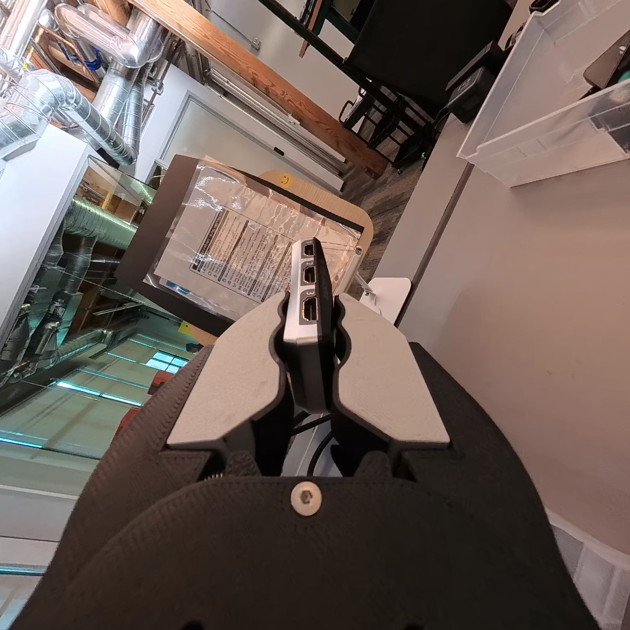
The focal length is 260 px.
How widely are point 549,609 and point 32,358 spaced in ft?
16.020

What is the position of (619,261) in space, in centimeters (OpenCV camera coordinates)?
(29.1, -5.2, 25.2)

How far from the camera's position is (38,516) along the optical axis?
224.8 cm

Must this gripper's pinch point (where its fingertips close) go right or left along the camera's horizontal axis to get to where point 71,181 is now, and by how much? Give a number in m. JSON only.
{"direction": "left", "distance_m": 1.977}

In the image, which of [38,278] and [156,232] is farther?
[38,278]

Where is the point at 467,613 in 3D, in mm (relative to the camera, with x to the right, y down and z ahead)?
(22, 43, 38)

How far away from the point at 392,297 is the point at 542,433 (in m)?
0.337

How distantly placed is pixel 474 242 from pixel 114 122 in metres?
3.647

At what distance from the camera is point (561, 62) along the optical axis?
0.379 meters

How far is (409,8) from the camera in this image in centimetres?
80.5

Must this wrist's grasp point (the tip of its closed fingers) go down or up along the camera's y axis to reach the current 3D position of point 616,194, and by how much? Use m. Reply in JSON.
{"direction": "up", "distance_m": 0.118}

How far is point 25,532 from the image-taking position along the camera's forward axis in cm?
223.3

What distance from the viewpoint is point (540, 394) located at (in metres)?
0.262

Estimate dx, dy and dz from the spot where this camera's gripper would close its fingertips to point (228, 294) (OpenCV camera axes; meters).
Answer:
(-0.151, -0.027, 0.320)

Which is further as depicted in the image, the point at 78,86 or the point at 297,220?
the point at 78,86

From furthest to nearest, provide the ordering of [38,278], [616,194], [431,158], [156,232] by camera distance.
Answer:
[38,278] → [431,158] → [156,232] → [616,194]

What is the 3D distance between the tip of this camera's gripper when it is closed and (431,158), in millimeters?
699

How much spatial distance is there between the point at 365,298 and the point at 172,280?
0.408 meters

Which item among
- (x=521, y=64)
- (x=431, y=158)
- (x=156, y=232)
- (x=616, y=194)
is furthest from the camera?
(x=431, y=158)

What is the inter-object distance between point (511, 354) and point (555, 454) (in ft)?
0.340

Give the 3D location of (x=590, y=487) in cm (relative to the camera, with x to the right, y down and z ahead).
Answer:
(21.8, 13.6, 20.9)

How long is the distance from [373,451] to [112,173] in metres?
3.219

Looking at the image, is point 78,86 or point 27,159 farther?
point 78,86

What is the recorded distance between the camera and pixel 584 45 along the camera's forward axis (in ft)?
1.170

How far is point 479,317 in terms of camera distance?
1.173 ft

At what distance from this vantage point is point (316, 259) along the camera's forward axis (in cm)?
12.9

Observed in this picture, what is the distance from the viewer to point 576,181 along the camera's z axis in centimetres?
32.0
